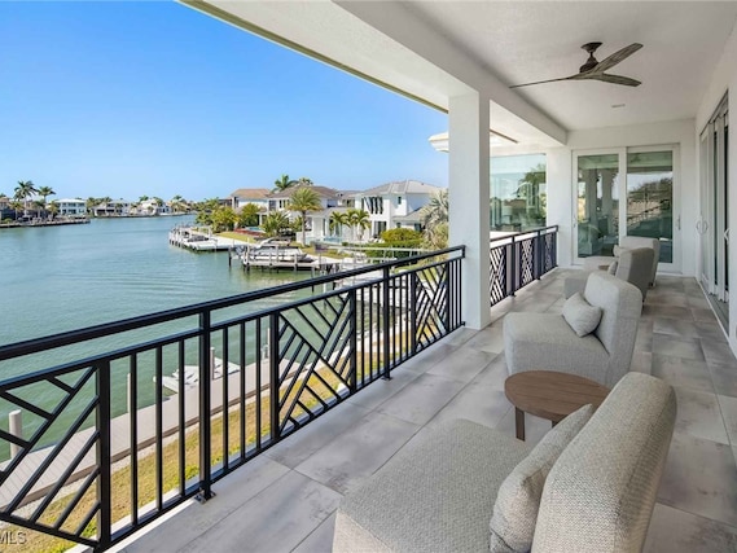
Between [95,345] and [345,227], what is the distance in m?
18.8

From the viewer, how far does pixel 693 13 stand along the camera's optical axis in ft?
11.1

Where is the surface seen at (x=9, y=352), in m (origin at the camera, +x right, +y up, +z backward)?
(-0.99, -0.21, -1.19)

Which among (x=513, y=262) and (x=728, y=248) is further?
(x=513, y=262)

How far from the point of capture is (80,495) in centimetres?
147

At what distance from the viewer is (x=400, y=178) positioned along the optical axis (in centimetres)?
3318

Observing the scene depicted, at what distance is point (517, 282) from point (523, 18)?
13.4 feet

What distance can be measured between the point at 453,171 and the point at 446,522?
3840 mm

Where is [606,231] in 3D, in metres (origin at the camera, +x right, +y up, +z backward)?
(4.23, 0.81, -8.12)

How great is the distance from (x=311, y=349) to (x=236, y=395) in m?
3.28

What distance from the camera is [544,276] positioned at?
7.72 metres

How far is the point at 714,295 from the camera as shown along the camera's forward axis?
5.33 m

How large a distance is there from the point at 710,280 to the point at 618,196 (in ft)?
9.01

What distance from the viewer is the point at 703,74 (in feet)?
15.8

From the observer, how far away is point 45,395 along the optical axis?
25.7 ft

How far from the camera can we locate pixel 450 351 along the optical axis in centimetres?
382

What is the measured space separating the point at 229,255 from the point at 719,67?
22935 millimetres

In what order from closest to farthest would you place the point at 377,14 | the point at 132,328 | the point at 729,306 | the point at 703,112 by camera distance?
the point at 132,328 < the point at 377,14 < the point at 729,306 < the point at 703,112

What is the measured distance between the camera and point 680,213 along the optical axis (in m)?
7.53

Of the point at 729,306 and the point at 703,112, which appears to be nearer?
the point at 729,306

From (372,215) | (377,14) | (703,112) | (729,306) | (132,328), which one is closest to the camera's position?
(132,328)

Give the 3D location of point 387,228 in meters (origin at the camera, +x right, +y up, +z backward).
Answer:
(1.21, 3.06, -28.52)

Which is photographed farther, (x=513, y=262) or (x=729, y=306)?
(x=513, y=262)
